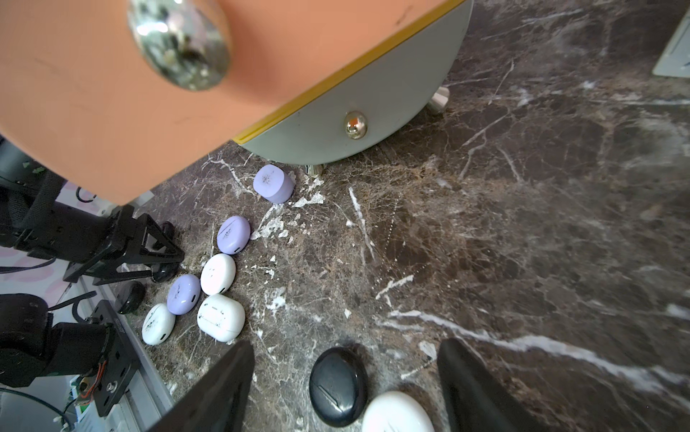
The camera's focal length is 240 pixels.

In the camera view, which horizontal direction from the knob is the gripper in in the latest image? right
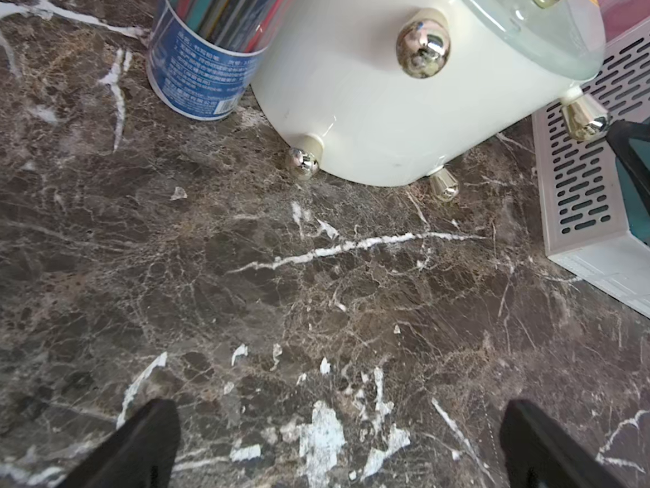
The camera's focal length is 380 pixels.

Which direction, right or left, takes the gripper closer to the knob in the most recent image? right
